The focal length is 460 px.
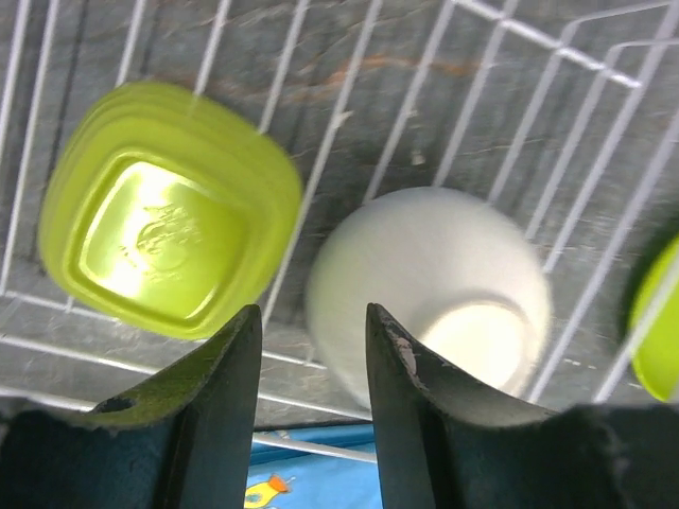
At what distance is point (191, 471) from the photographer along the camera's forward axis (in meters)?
0.065

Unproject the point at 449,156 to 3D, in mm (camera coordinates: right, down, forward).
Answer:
(59, -53, 253)

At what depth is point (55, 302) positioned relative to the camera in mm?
229

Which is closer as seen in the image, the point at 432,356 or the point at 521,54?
the point at 432,356

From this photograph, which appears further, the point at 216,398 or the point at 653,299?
the point at 653,299

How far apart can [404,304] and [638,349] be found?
0.216 metres

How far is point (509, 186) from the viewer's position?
0.266m

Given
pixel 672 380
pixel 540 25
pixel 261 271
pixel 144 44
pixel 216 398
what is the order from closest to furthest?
pixel 216 398, pixel 261 271, pixel 144 44, pixel 540 25, pixel 672 380

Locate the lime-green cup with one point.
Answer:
(168, 208)

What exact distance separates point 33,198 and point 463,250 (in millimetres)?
200

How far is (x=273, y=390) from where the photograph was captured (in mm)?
272

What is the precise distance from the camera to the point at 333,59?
22.5 cm

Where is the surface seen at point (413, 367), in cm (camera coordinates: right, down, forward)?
(1.5, 2.3, 9.3)

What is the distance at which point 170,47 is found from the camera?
0.680 ft

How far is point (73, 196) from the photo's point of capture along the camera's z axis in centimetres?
15.2

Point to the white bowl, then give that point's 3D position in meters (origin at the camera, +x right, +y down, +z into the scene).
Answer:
[429, 281], at (0.035, 0.011, 0.183)

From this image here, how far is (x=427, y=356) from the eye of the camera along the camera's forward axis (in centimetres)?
9.9

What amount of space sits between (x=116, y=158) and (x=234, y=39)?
0.320 feet

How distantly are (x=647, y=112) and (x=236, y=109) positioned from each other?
0.768 feet
